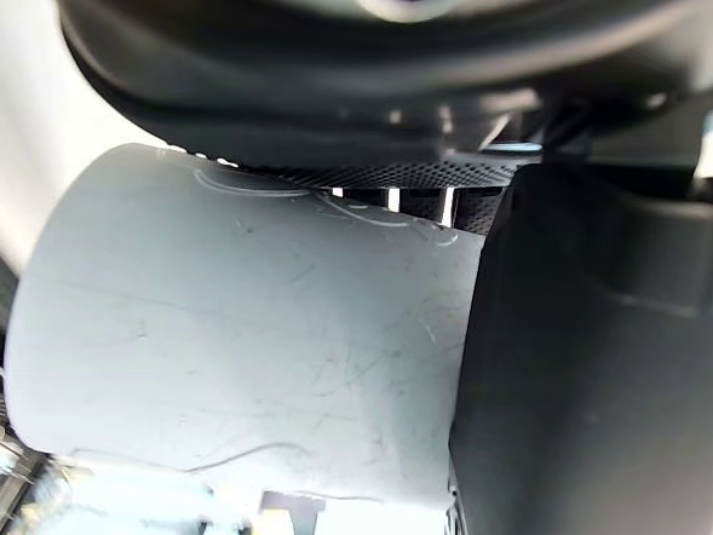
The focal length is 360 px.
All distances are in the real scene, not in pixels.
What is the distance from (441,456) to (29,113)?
22.4 centimetres

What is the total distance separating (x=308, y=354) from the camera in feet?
0.219

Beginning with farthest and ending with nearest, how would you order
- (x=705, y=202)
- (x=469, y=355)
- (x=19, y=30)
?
1. (x=19, y=30)
2. (x=469, y=355)
3. (x=705, y=202)

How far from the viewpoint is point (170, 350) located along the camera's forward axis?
6.6cm

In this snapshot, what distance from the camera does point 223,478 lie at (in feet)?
0.224

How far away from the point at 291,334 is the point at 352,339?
0.038 ft

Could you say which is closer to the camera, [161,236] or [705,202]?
[705,202]

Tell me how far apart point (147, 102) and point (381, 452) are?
7.0cm

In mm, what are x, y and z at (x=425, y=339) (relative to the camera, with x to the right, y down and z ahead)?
(14, 14, 70)

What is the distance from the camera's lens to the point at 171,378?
6.6 cm

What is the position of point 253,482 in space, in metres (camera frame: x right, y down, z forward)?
(-0.019, 0.040, 0.068)

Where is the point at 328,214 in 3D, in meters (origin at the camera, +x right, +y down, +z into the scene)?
(-0.005, -0.011, 0.076)

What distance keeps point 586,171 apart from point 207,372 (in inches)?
2.61

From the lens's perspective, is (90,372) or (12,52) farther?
(12,52)

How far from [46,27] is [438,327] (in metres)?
0.191

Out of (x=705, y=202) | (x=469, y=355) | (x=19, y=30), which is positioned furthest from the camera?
(x=19, y=30)

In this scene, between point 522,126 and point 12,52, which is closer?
point 522,126

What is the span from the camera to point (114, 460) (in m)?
0.069

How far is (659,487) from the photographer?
0.136ft

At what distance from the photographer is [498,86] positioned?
0.045 m

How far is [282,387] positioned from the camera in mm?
66

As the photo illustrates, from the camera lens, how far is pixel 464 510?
0.061m

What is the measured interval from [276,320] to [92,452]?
4.2 cm
